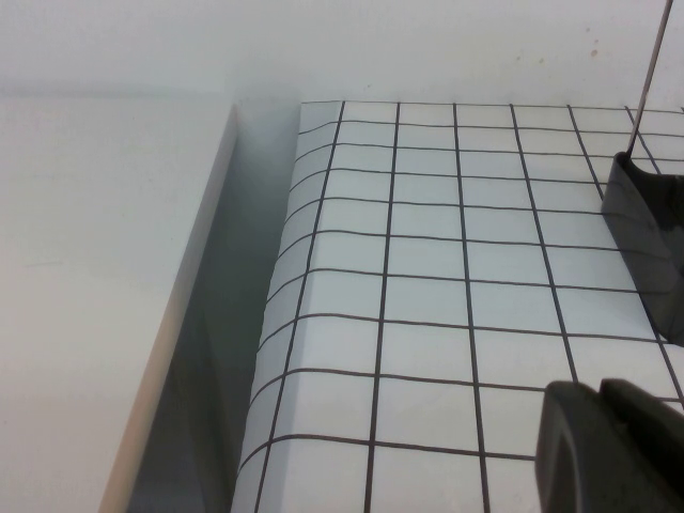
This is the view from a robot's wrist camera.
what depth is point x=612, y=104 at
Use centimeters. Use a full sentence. Looking through the camera, point x=612, y=104 is about 55.3cm away.
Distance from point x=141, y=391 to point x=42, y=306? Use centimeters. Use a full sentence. The estimated distance from point x=141, y=391 to point x=42, y=306 is 9.2cm.
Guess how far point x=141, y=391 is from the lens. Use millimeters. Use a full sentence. The distance from the camera to point x=141, y=391 is 318mm.
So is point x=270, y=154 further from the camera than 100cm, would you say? no
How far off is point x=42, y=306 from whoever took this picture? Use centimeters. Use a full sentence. The estimated depth of point x=42, y=306 from the camera is 36.4cm.
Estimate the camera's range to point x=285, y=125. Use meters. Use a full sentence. The range from the camera to point x=285, y=125 is 0.585m.
